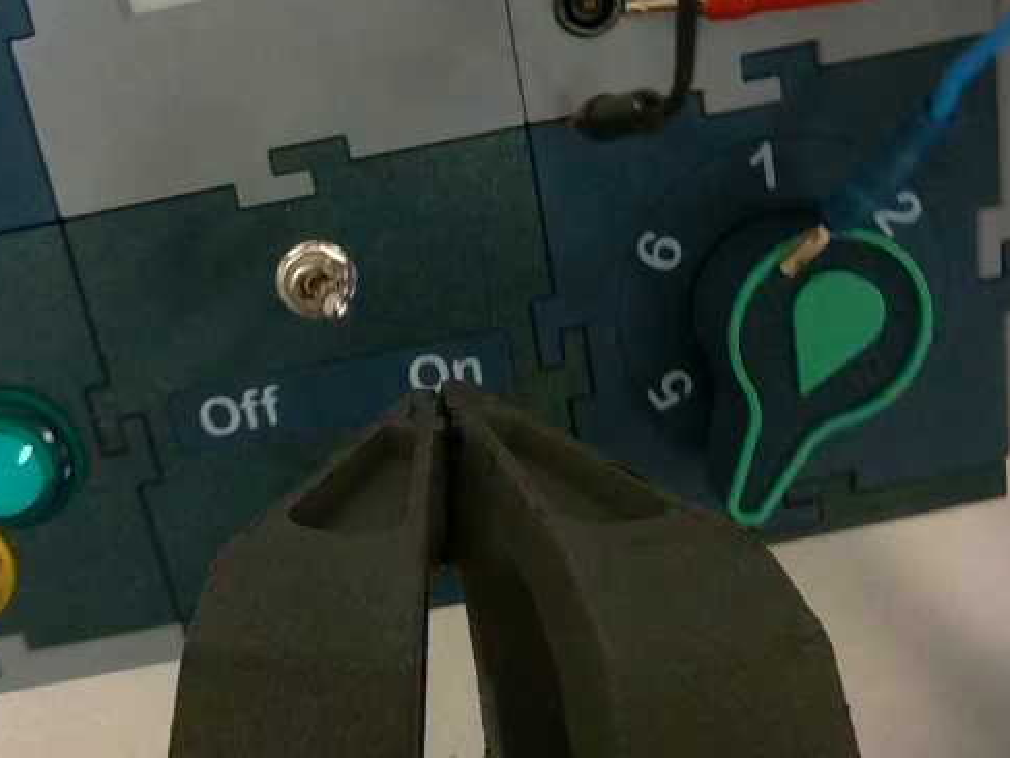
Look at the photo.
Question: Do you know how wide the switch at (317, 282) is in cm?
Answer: Around 1.7cm

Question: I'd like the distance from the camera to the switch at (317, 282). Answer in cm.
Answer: Around 19.4cm

